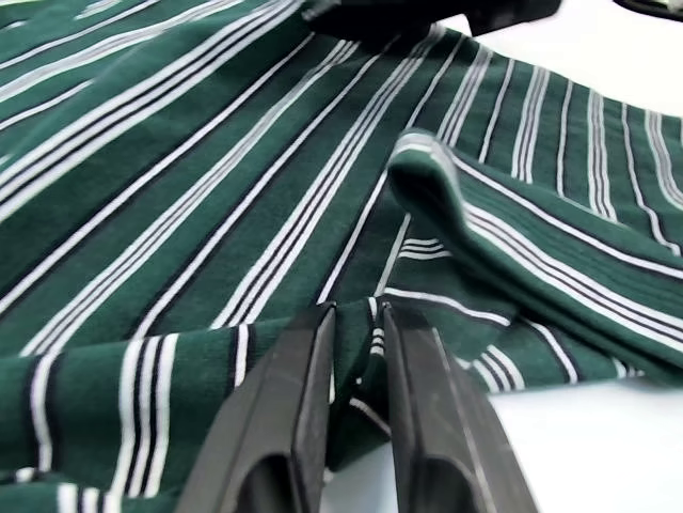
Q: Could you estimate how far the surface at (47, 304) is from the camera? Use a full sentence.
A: Looking through the camera, the surface at (47, 304) is about 9.9 cm away.
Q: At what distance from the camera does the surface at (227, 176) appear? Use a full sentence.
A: The surface at (227, 176) lies at roughly 13.0 cm from the camera.
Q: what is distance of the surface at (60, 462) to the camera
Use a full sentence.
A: From where the picture was taken, the surface at (60, 462) is about 7.9 cm away.
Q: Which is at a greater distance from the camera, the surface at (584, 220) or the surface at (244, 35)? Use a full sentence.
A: Of the surface at (584, 220) and the surface at (244, 35), the one sitting further away is the surface at (244, 35).
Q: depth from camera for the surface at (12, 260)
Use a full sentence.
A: The distance between the lens and the surface at (12, 260) is 10.3 cm.
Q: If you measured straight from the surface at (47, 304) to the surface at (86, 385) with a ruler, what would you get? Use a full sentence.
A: From the surface at (47, 304) to the surface at (86, 385) it is 3.3 cm.
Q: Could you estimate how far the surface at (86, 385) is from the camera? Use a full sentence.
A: From where the picture was taken, the surface at (86, 385) is about 8.8 cm away.
